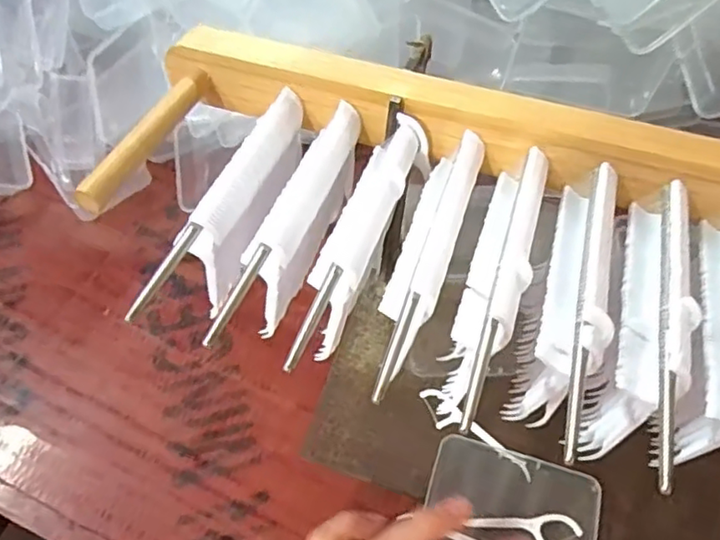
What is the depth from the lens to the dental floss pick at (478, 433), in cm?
34.1
